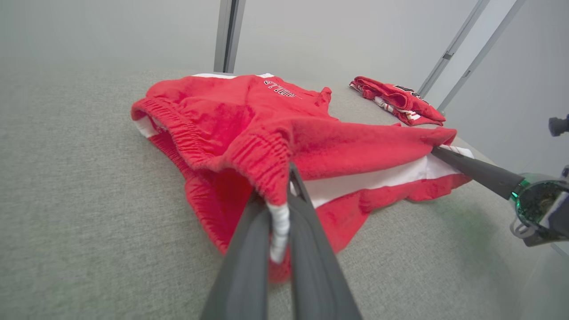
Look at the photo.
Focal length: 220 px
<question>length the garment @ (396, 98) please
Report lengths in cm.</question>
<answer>20.9 cm</answer>
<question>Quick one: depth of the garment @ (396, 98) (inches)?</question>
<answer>18.0 in</answer>
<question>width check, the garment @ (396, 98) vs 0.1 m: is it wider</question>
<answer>No</answer>
